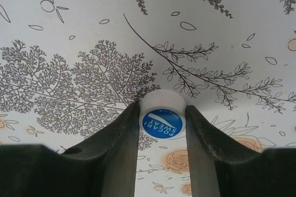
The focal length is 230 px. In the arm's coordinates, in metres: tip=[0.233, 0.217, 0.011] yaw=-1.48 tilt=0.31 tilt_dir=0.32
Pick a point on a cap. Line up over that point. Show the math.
Cap: pixel (161, 121)
Going straight down, the gripper lands at: (163, 108)
Gap right in the picture ≈ 0.000 m
Gap up in the picture ≈ -0.001 m
Picture right, in the arm's axes = (cos(yaw), sin(yaw)) = (cos(-1.48), sin(-1.48)) = (0.091, -0.996)
Picture up, in the arm's axes = (-sin(yaw), cos(yaw)) = (0.996, 0.091)
Move = gap right · picture right + gap up · picture up = 0.000 · (0.091, -0.996) + (-0.001) · (0.996, 0.091) = (-0.001, 0.000) m
Target = tip + move = (0.233, 0.217) + (-0.001, 0.000) = (0.232, 0.217) m
Length of the move = √((-0.001)² + 0.000²) = 0.001 m
Lined up before the move (within 0.02 m)? 0.001 < 0.02, so yes
